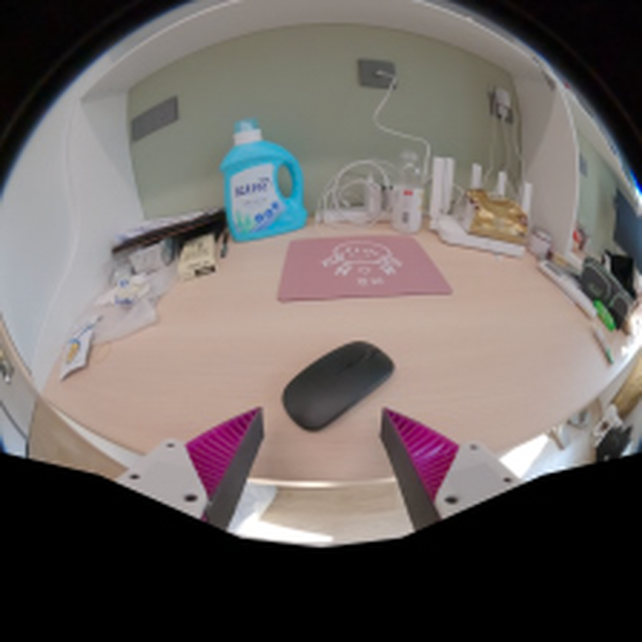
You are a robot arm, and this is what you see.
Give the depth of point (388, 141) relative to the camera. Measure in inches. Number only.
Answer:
18.9
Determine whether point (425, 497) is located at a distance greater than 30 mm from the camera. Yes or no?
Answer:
Yes
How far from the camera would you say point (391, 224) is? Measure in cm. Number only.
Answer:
54.8
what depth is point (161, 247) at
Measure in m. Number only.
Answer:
0.442
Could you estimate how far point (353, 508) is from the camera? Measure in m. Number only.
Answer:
0.720
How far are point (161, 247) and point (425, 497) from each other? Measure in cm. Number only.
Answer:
57.6
